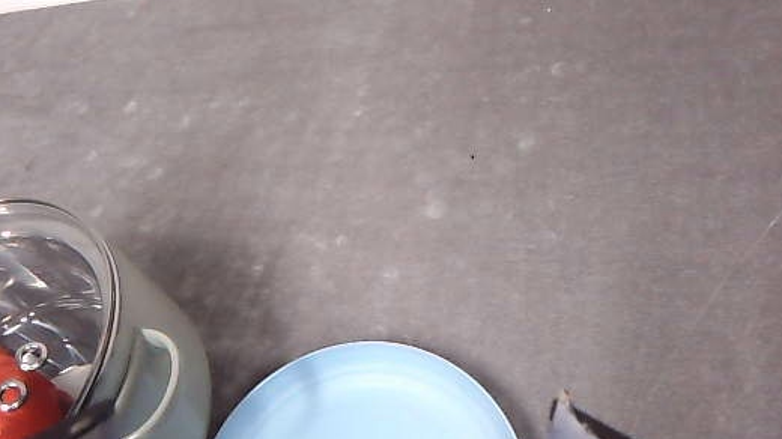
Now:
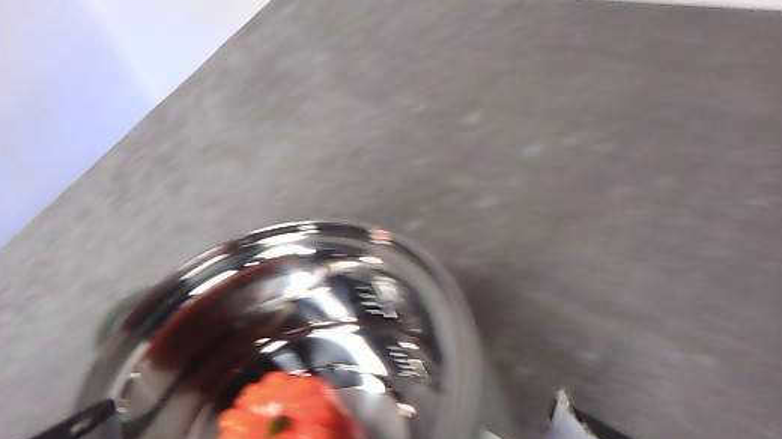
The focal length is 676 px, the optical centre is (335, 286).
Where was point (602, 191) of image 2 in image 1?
[246, 137]
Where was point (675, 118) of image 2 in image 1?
[290, 64]
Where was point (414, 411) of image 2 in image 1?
hidden
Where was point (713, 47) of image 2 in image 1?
[307, 2]
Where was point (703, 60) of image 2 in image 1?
[302, 14]
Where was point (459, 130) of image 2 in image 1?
[121, 119]
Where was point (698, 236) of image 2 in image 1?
[321, 151]
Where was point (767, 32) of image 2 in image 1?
out of view
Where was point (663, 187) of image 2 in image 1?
[290, 120]
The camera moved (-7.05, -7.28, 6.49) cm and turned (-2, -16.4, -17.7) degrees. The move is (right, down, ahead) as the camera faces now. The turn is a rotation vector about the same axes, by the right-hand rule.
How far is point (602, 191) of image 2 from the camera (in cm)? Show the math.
Match in image 1: (246, 137)
Lens distortion: small
With the camera's turn undone = (246, 137) rotated by (2, 16.4, 17.7) degrees = (493, 120)
Parallax in x = 493 − 602 = -109 px
Pixels from centre = 493 − 335 = 158 px
Depth = (focal length × move right − pixels from centre × move ahead) / parallax = (676 × (-7.05) − 158 × 6.49) / (-109) = (-4765.8 − 1025.42) / (-109) = -5791.22 / (-109) = 53.1 cm
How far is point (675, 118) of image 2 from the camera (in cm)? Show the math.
Match in image 1: (290, 64)
Lens distortion: small
With the camera's turn undone = (290, 64) rotated by (2, 16.4, 17.7) degrees = (562, 56)
Parallax in x = 562 − 675 = -113 px
Pixels from centre = 562 − 335 = 227 px
Depth = (focal length × move right − pixels from centre × move ahead) / parallax = (676 × (-7.05) − 227 × 6.49) / (-113) = (-4765.8 − 1473.23) / (-113) = -6239.03 / (-113) = 55.2 cm
